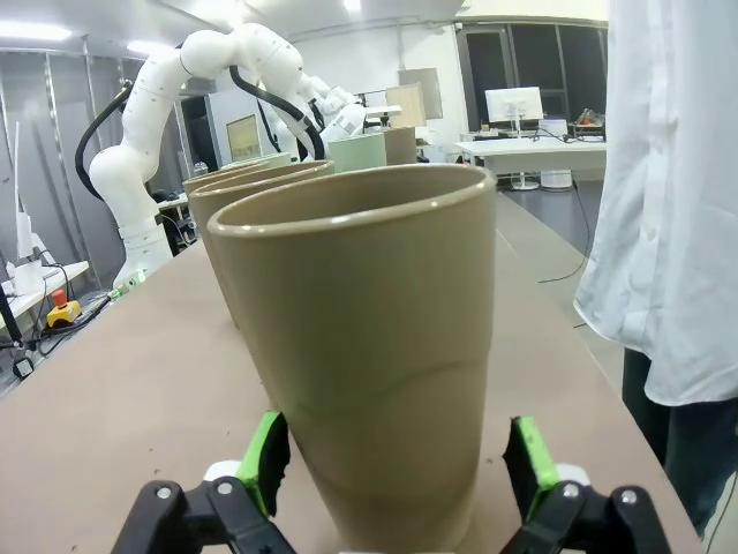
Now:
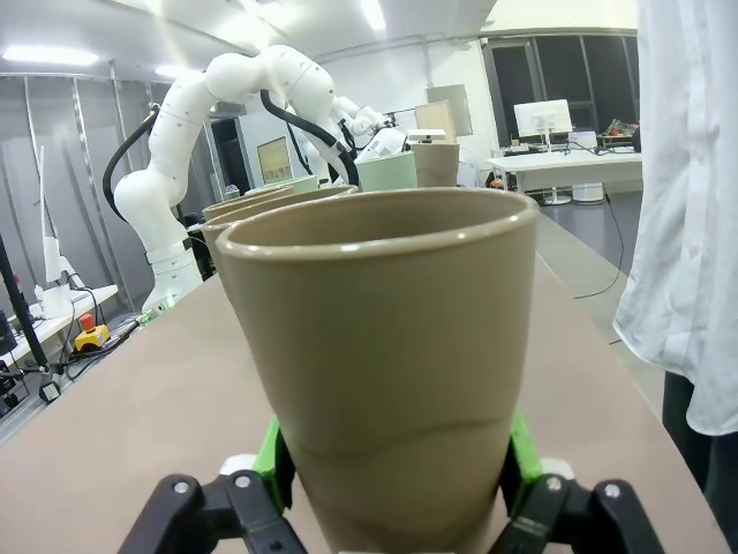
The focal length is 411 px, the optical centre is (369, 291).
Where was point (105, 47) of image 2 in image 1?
[78, 23]
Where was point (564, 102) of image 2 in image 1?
[536, 89]
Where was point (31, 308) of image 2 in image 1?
[4, 285]
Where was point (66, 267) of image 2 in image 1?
[37, 243]
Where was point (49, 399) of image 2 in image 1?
[22, 375]
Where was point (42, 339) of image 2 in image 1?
[15, 315]
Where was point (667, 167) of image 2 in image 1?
[628, 156]
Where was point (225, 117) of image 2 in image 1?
[195, 94]
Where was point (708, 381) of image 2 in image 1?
[665, 354]
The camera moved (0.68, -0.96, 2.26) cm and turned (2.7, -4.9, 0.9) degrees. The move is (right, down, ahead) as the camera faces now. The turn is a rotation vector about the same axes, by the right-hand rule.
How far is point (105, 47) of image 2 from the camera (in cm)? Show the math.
Same point in image 1: (78, 23)
Lens distortion: too large to triangulate
Estimated depth ~ 296.7 cm
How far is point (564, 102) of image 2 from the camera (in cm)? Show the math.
Same point in image 1: (536, 89)
Lens distortion: too large to triangulate
Estimated depth ~ 438.9 cm
